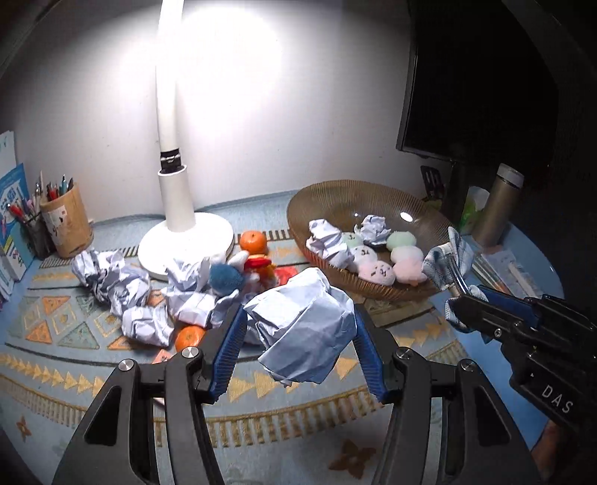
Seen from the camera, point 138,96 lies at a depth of 25 cm.
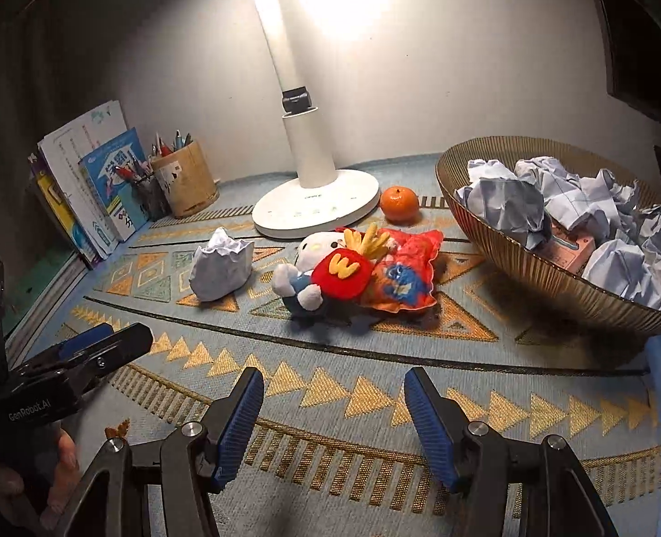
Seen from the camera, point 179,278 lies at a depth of 30 cm.
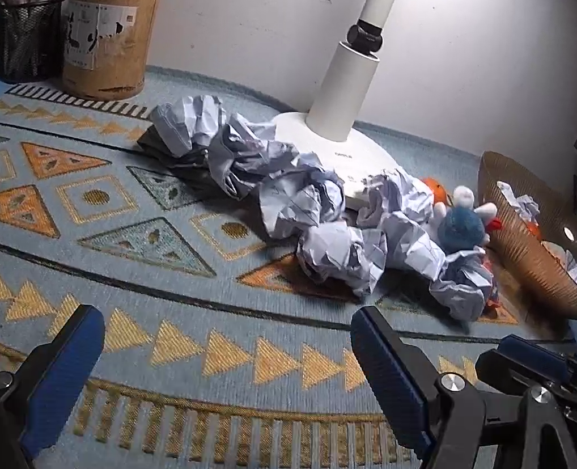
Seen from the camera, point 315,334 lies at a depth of 20 cm.
